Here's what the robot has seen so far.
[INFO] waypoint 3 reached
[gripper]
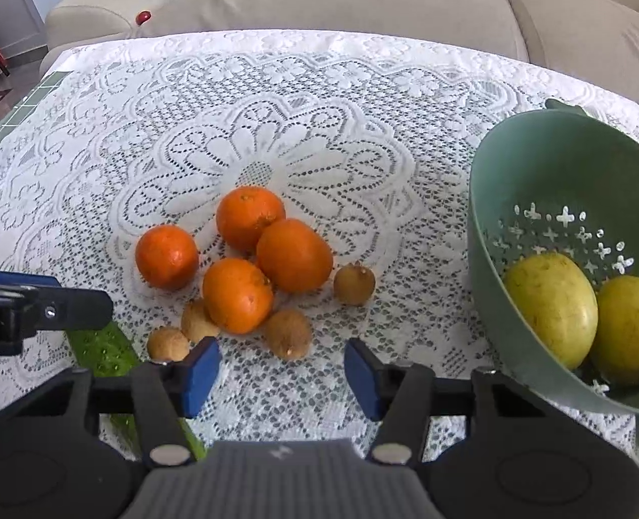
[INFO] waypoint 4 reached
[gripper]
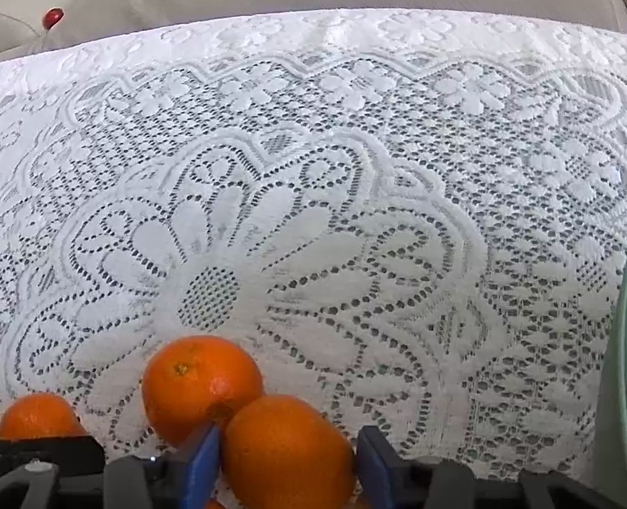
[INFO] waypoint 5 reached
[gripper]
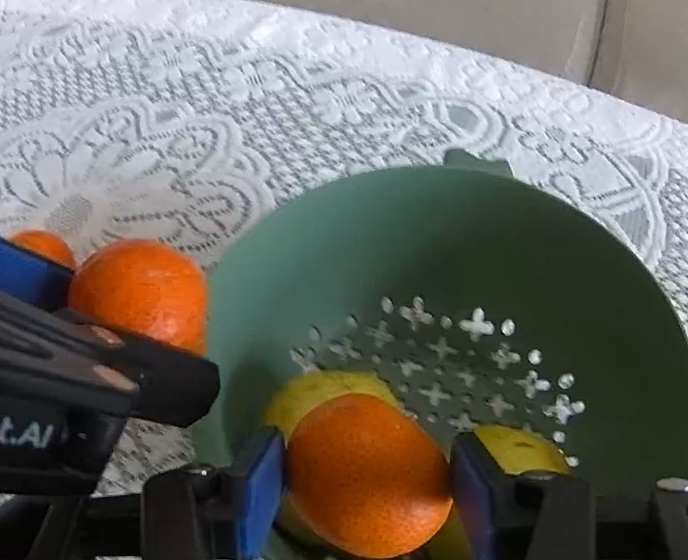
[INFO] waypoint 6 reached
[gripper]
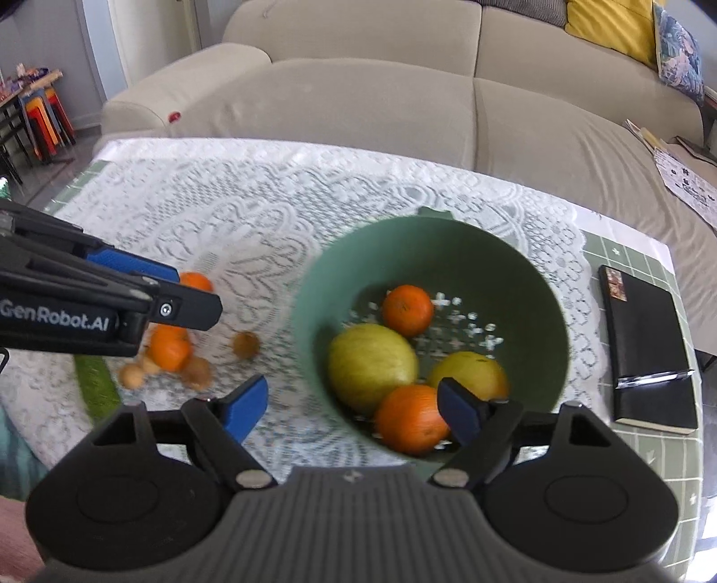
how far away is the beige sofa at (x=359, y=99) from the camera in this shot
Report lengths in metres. About 0.649 meters.
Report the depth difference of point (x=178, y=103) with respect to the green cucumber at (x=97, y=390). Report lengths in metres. The gap is 0.495 meters.
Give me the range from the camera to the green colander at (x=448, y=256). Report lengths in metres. Its depth is about 0.293 meters.
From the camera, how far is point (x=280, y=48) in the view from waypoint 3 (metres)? Its depth is about 0.432 meters.
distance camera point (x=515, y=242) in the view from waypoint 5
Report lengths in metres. About 0.289 meters from the camera.
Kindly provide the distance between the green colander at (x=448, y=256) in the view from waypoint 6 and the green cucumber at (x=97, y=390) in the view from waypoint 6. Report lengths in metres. Close to 0.342 meters.
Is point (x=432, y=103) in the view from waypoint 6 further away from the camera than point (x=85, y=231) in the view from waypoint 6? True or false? True.
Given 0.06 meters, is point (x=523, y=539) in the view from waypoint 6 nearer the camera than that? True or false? True.
